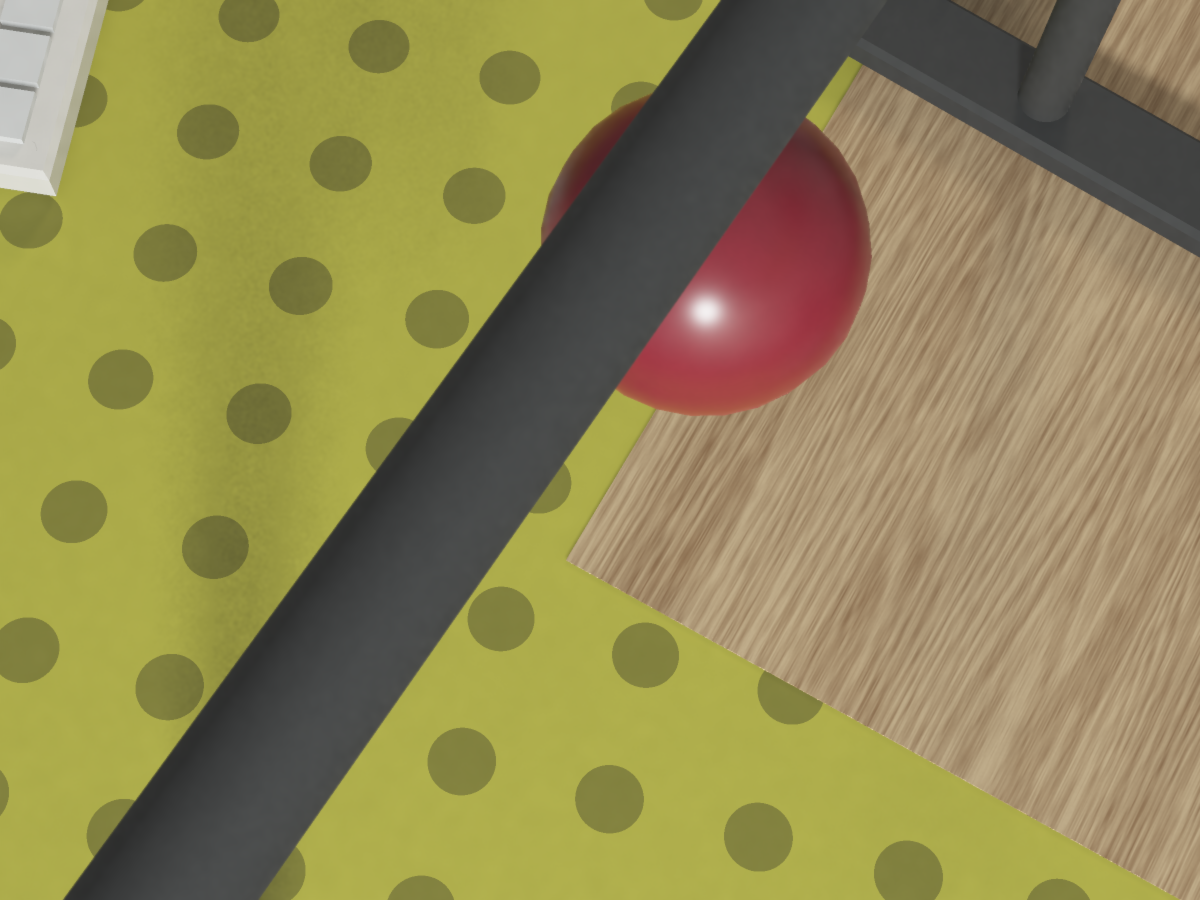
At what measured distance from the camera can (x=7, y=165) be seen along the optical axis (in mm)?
637

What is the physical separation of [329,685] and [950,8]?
494 mm

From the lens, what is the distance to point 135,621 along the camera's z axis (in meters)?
0.605

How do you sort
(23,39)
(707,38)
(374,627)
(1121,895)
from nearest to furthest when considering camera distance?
1. (374,627)
2. (707,38)
3. (1121,895)
4. (23,39)

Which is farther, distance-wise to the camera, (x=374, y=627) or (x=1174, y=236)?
(x=1174, y=236)

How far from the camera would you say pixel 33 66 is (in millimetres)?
644

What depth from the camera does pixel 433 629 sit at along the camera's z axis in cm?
22.4

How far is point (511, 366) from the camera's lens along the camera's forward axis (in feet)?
0.752

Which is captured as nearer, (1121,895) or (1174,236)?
(1121,895)

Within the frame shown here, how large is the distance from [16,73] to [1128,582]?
1.171 feet

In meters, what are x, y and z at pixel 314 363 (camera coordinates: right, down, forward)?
(-0.083, -0.025, 0.633)

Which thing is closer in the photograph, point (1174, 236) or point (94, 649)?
point (94, 649)

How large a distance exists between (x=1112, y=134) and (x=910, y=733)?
193mm

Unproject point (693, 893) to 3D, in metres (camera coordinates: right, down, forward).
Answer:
(0.025, 0.119, 0.585)

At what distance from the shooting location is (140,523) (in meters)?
0.615

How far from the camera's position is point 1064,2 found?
60.0 centimetres

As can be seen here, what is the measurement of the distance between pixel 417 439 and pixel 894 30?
0.466 meters

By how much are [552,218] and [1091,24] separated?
36.7cm

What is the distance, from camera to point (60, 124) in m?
0.643

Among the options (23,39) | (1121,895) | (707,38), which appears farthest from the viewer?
(23,39)

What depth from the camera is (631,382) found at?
0.898 feet

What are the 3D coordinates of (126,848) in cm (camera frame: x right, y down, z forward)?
(-4.6, 3.9, 21.2)

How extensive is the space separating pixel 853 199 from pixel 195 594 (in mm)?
374
